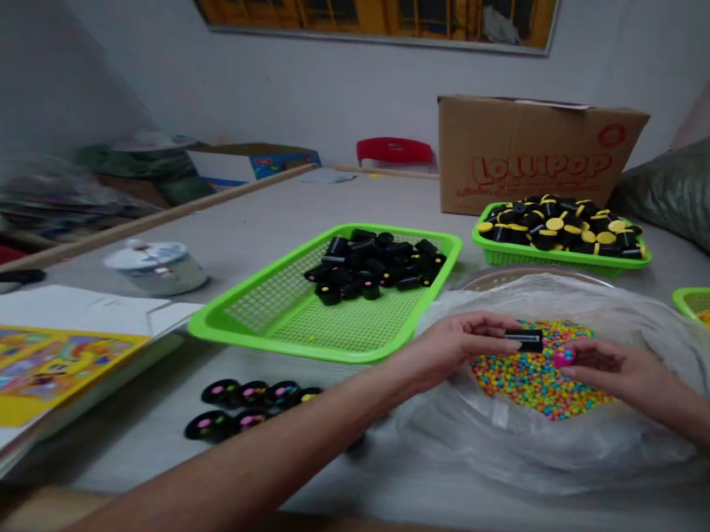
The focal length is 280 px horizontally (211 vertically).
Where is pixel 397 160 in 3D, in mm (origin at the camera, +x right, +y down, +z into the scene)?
(241, -886, 1823)

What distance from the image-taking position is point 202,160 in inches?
68.28

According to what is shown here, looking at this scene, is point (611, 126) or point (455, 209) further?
point (455, 209)

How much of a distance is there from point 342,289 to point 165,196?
63.81 inches

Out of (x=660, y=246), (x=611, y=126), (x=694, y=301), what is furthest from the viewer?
(x=660, y=246)

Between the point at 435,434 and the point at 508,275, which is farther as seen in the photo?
the point at 508,275

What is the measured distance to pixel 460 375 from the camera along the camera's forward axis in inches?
11.21

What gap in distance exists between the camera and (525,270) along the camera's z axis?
0.411 metres

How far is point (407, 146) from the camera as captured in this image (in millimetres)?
1744

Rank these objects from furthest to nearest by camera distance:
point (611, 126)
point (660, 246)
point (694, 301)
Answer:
1. point (660, 246)
2. point (611, 126)
3. point (694, 301)

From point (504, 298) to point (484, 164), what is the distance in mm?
519

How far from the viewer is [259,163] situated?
1634 millimetres

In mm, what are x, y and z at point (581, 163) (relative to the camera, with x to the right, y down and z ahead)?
(510, -337, 519)

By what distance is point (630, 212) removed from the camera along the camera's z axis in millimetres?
638

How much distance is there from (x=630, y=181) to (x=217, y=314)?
1063mm

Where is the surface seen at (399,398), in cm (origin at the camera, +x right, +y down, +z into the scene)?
(3.4, 14.5, 24.2)

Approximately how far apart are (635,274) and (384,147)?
167.2 centimetres

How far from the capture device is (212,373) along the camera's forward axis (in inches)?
18.57

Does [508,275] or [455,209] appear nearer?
[508,275]

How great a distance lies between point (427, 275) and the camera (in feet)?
1.712

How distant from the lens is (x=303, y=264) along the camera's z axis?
57.2 cm

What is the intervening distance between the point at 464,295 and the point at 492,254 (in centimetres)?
22.8

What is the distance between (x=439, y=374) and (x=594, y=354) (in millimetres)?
168
